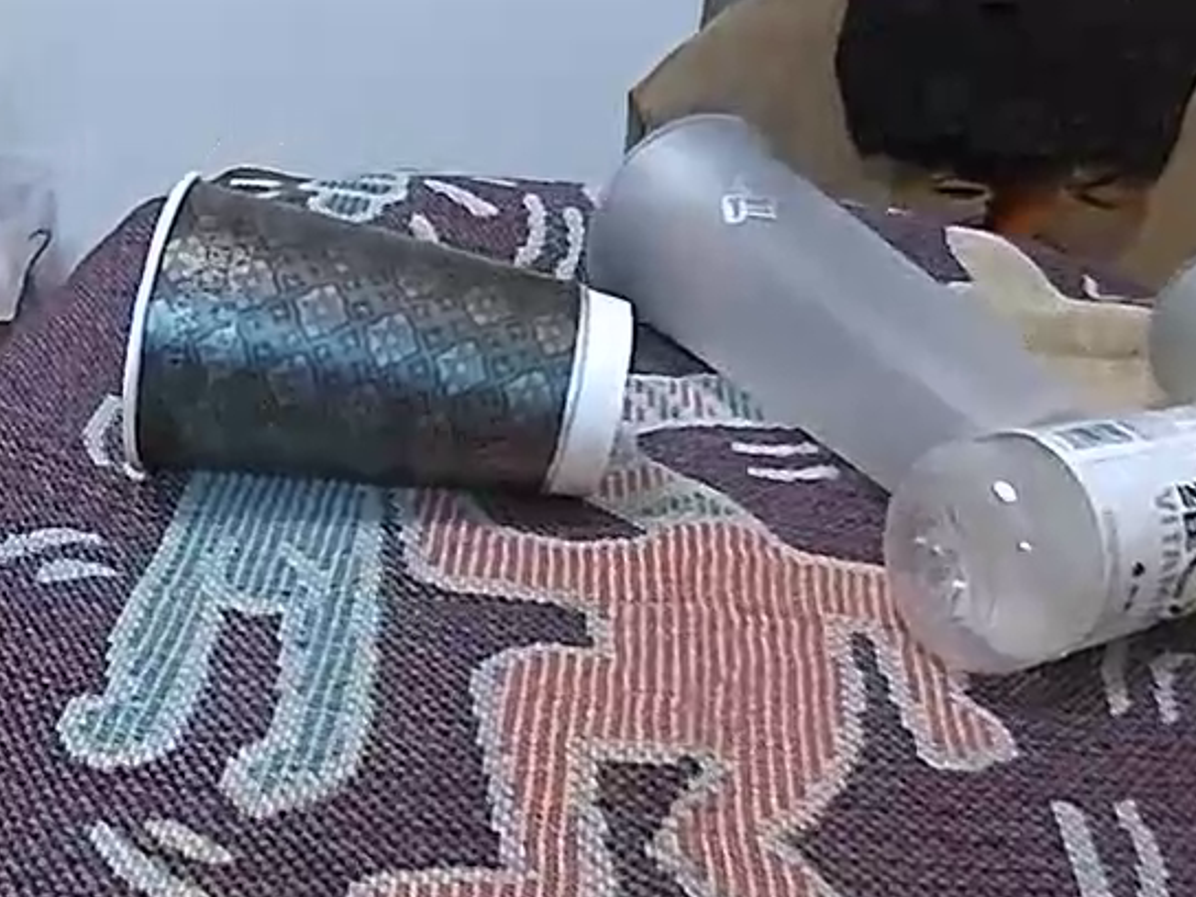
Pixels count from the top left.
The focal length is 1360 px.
Operator: If a slot were just wide enough for the dark garment @ (x=997, y=49) to pass through, could the dark patterned cup @ (x=289, y=337) pass through it too?
A) yes B) no
Robot: A
Operator: Is the dark patterned cup @ (x=289, y=337) less likely than the dark garment @ (x=997, y=49) to fit entirely within the robot hand?
A) yes B) no
Robot: B
Operator: To centre the dark patterned cup @ (x=289, y=337) in the shot, which way should the camera pan, left or right?
A) right B) left
Robot: B
